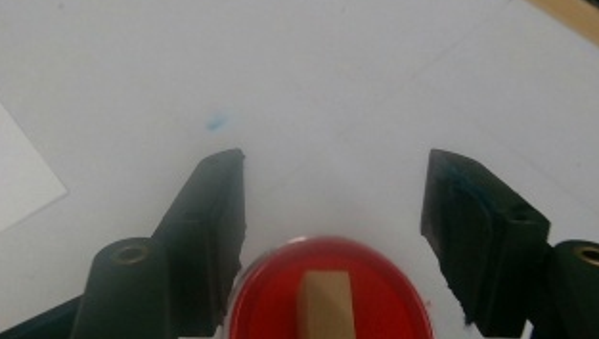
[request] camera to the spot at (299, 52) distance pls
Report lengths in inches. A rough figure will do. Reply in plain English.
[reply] Depth: 10 in.
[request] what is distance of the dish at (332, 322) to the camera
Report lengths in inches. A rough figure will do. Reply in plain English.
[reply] Around 5 in.
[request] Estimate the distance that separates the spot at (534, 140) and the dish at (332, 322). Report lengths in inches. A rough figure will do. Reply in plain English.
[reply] Roughly 7 in in a straight line.
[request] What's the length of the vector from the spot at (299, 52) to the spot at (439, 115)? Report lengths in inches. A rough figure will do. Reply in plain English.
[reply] Around 4 in, point to point.
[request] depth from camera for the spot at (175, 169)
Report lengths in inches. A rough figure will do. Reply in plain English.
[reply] It's roughly 7 in from the lens.
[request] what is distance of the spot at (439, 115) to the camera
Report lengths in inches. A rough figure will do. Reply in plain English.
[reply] It's about 9 in away.
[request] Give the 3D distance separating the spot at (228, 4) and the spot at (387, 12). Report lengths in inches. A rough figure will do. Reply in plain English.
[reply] My estimate is 4 in.
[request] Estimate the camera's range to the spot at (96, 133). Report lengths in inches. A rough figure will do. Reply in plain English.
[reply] I'd say 8 in.
